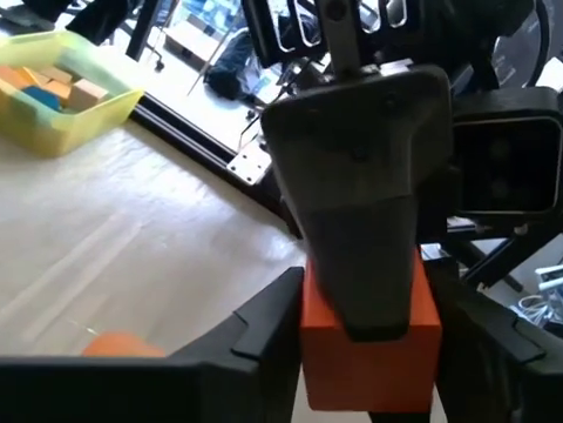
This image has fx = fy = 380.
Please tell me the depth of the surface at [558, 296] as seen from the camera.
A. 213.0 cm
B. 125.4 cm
A
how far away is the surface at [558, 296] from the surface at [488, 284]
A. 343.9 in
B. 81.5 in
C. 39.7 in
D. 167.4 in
B
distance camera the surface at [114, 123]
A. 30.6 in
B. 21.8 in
B
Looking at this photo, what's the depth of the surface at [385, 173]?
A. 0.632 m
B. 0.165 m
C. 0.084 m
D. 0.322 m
C
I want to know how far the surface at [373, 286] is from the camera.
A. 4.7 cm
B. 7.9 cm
B
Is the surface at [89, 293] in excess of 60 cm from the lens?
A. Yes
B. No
B
